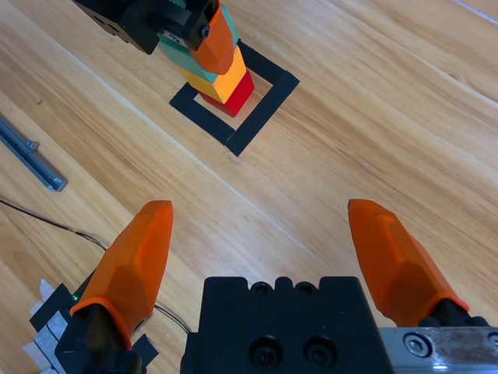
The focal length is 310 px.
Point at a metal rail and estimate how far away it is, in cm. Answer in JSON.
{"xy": [31, 160], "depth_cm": 34.1}
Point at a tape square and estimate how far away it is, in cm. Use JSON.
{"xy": [261, 117], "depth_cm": 31.9}
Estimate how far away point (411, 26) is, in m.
0.304
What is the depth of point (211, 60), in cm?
19.4
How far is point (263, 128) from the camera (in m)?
0.317
